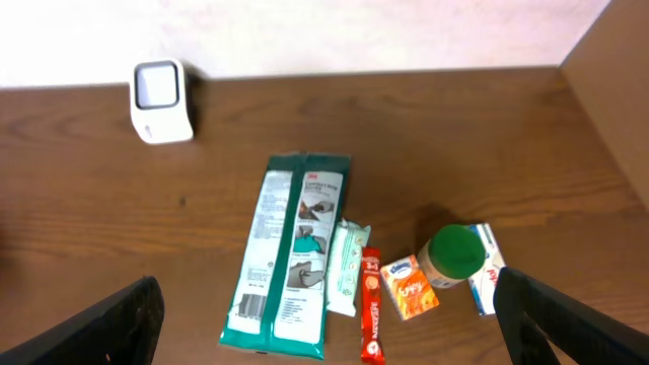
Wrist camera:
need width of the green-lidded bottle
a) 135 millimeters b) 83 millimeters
b)
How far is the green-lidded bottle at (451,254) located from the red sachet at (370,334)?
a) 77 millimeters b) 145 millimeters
b)
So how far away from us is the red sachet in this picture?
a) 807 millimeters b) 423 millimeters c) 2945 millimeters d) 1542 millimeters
b)
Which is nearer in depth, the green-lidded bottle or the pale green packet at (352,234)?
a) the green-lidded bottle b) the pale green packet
a)
